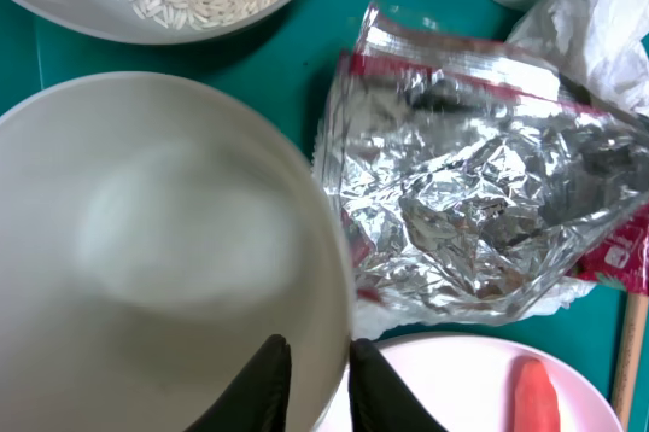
Q: If a gradient fades the image to black at its bottom edge, which of the wrapper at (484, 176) or the carrot would be dimmed more?
A: The carrot.
Q: Pushed sideways the long way to the frame's border, which border does the carrot hit, right or left?
A: Left.
